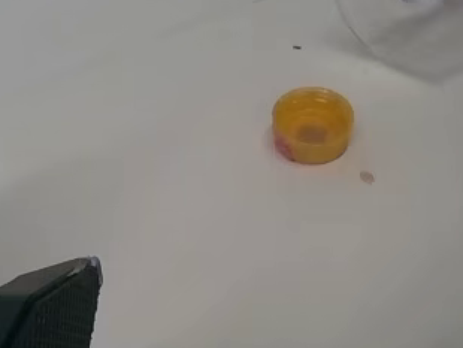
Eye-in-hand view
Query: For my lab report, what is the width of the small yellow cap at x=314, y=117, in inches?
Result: 1.1 in
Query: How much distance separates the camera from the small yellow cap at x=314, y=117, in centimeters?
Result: 21.5 cm
